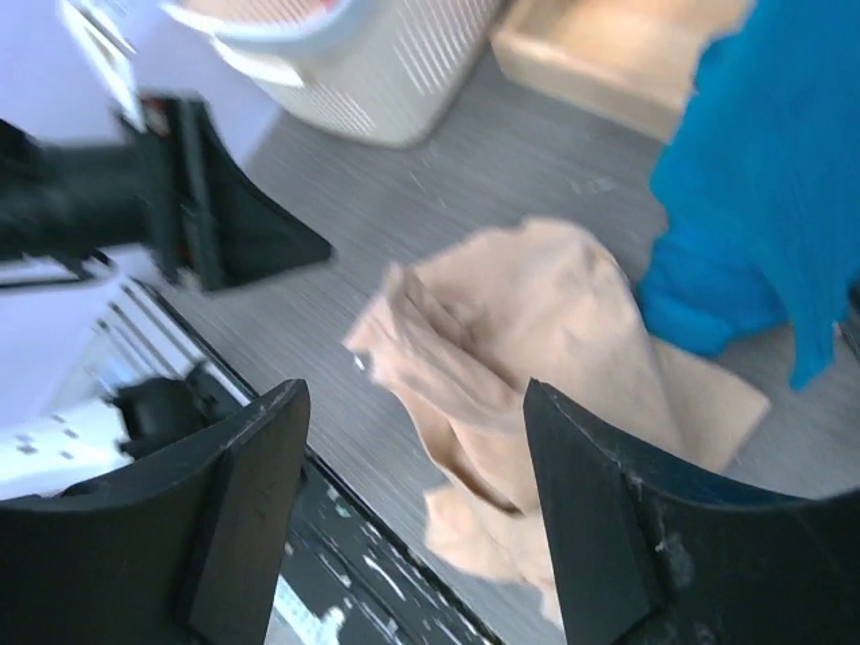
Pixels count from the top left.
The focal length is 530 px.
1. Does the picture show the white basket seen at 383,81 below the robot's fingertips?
Nope.
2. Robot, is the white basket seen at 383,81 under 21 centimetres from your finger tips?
Nope.
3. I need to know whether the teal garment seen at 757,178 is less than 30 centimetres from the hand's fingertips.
Yep.
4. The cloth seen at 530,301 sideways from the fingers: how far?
Right by 8.6 centimetres.
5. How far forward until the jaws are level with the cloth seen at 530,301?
19.8 centimetres.
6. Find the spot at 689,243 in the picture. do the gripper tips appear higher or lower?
Lower.
